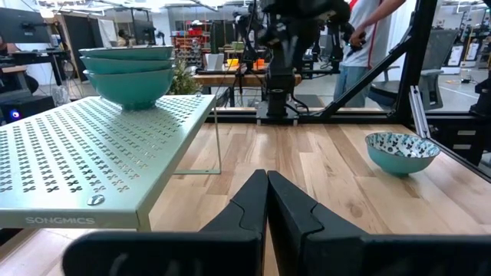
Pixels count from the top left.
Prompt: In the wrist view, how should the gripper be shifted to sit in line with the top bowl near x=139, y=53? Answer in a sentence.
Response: For the TCP to aim directly at the top bowl near x=139, y=53, the required in-plane correction is 15 cm left and 5 cm up.

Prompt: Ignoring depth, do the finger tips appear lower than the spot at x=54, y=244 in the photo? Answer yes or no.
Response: No.

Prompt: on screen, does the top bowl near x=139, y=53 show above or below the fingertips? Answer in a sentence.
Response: In the photo, the top bowl near x=139, y=53 is above the fingertips.

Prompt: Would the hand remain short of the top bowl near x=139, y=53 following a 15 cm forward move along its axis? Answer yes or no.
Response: Yes.

